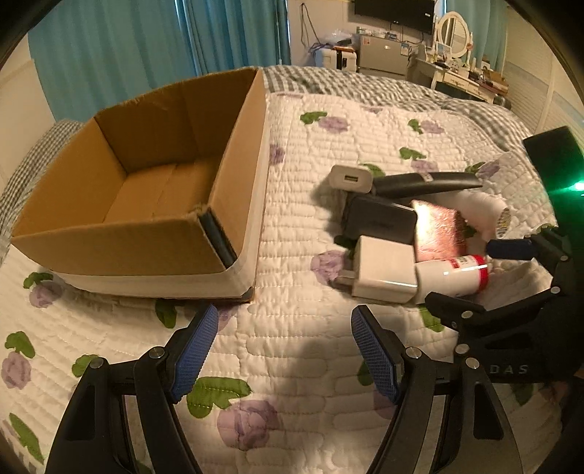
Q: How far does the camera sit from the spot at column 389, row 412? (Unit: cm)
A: The depth is 11.4 centimetres.
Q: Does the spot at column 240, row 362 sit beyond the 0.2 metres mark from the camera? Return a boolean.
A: False
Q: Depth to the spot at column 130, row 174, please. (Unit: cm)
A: Approximately 25.2 centimetres.
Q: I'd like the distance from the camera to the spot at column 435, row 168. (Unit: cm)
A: I'd estimate 25.2 centimetres.
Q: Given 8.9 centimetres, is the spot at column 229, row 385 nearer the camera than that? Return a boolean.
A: False
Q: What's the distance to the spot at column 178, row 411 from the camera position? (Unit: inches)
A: 4.6 inches.
